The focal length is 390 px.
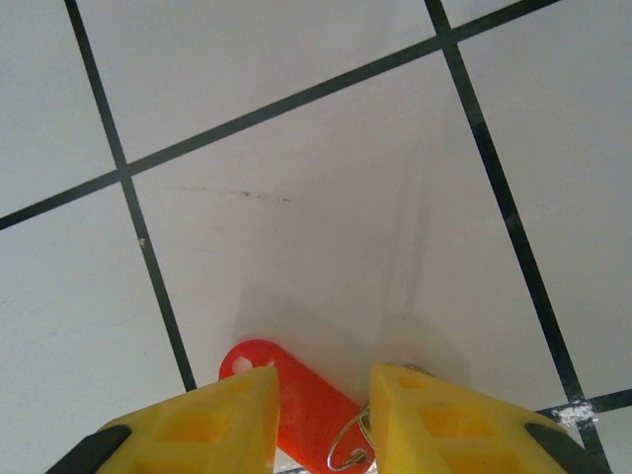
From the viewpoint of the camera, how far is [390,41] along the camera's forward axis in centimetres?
10.5

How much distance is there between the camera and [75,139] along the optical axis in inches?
4.82

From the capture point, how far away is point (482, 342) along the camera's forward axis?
10.0 cm

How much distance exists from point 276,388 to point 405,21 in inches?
3.93

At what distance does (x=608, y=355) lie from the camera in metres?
0.095

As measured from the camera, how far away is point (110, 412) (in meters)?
0.120

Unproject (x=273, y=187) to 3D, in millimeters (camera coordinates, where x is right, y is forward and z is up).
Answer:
(-12, 111, 15)

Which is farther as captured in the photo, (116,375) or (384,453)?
(116,375)

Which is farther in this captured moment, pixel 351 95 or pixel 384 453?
pixel 351 95

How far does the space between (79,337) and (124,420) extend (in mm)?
71

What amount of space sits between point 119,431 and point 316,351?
0.184 feet

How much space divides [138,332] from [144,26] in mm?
93

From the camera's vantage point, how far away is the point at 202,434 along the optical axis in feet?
0.239

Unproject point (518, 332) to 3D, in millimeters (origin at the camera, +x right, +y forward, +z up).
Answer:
(52, 99, -23)

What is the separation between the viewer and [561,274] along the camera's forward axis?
97 millimetres

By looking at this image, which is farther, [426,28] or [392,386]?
[426,28]

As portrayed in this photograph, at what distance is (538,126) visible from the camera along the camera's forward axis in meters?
0.098

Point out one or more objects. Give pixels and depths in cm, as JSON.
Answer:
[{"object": "key", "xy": [297, 405], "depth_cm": 10.7}]
